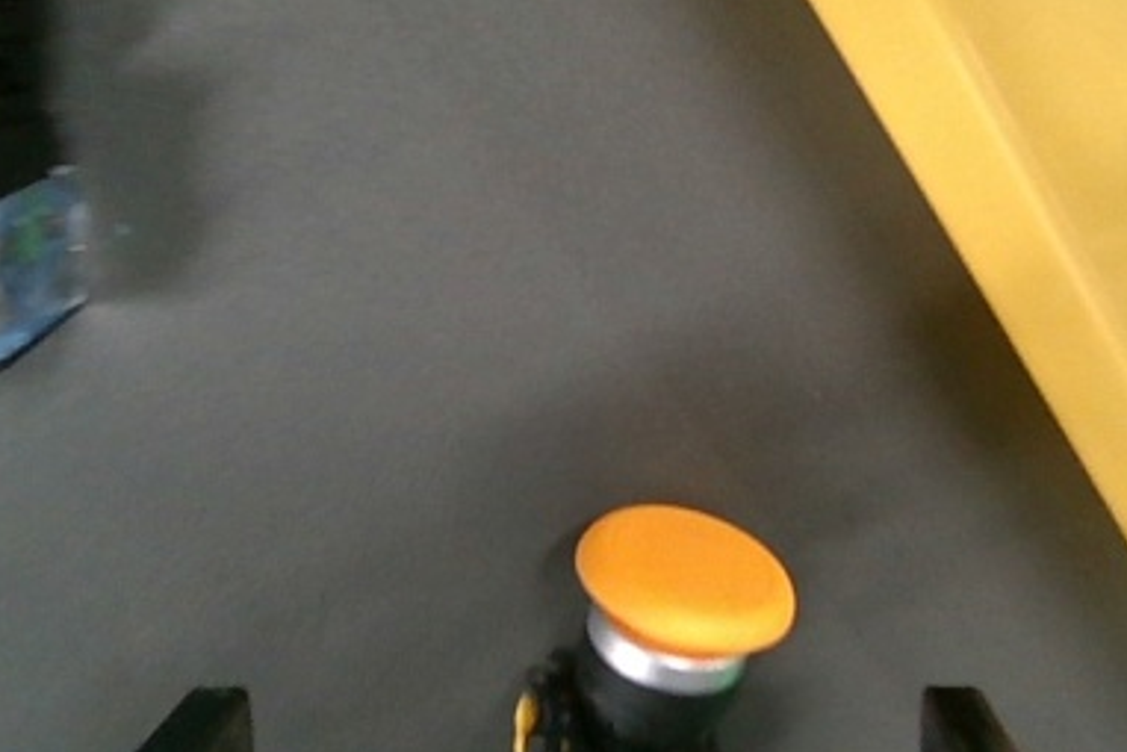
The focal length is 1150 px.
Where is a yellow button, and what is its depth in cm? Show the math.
Pixel: (680, 579)
Edge pixels: (577, 564), (796, 601)
Size in pixels = √((796 - 577)² + (601 - 564)²) = 222 px
Physical size ≈ 3.8 cm
Depth = focal length × physical size / size in pixels = 1150 × 3.8 / 222 = 19.7 cm
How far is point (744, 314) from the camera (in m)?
0.20
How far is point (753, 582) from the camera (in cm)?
19.5
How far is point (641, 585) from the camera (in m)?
0.19
